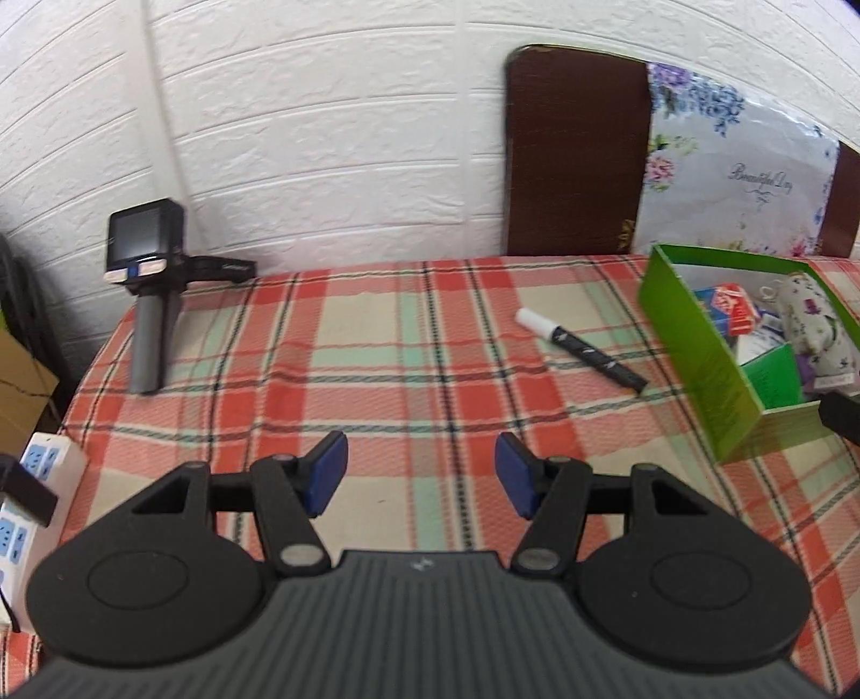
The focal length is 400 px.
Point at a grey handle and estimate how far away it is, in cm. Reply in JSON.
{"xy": [148, 301], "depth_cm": 30.8}
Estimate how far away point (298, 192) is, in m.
0.398
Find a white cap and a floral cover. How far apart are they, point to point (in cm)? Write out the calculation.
White cap: at (536, 323), depth: about 33.9 cm
Floral cover: at (672, 162), depth: about 36.5 cm
Difference in the image plane: about 27.7 cm
Depth difference = 36.5 - 33.9 = 2.6 cm
Distance = sqrt(difference in the image plane^2 + depth difference^2) = sqrt(27.7^2 + 2.6^2) = 27.8 cm
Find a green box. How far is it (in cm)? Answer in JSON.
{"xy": [694, 350], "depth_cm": 26.9}
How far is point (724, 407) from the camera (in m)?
0.226
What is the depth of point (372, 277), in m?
0.422
